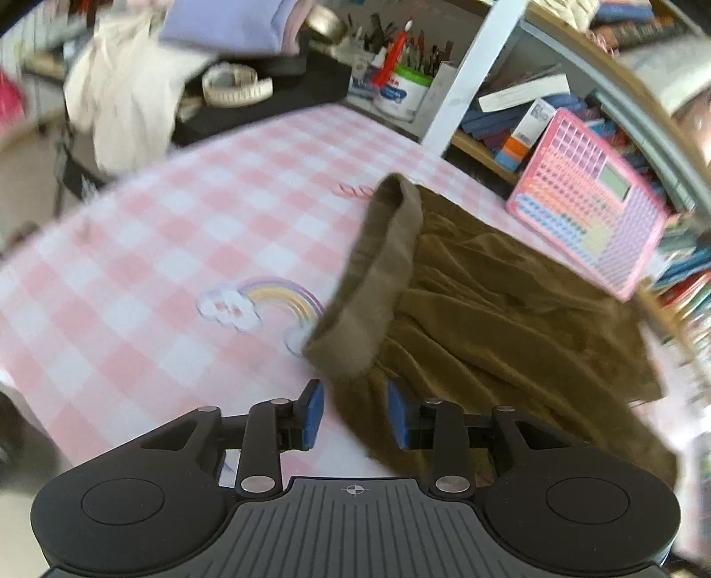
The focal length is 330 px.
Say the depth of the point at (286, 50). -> About 13.0 inches.
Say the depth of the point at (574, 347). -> About 11.1 inches.
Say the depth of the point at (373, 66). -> About 21.8 inches.
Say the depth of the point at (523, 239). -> About 16.8 inches.
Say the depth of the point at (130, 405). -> About 5.5 inches.
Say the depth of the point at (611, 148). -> About 16.2 inches.
